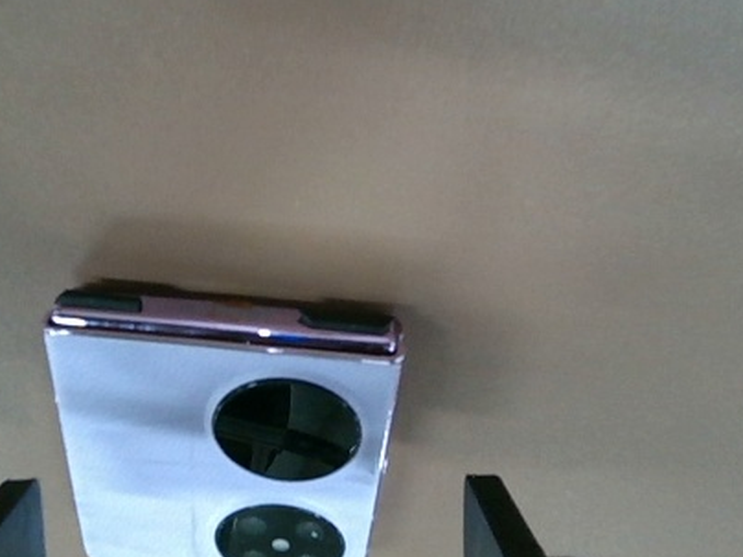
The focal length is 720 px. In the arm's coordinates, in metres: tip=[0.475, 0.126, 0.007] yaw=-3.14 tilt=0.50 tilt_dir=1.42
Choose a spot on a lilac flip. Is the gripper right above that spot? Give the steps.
Lilac flip: at (221, 442)
Going straight down, the gripper lands at: (257, 488)
Error right in the image ≈ -0.008 m
Error up in the image ≈ 0.015 m
Image right, in the arm's axes = (cos(yaw), sin(yaw)) = (cos(-3.14), sin(-3.14)) = (-1.000, -0.002)
Image up, in the arm's axes = (-sin(yaw), cos(yaw)) = (0.002, -1.000)
Move = error right * image right + error up * image up = -0.008 * (-1.000, -0.002) + 0.015 * (0.002, -1.000) = (0.008, -0.015) m
New position = tip + move = (0.475, 0.126) + (0.008, -0.015) = (0.483, 0.111) m
Distance to move = sqrt(0.008^2 + (-0.015)^2) = 0.017 m
Lined up (within 0.02 m)? 0.017 < 0.02, so yes
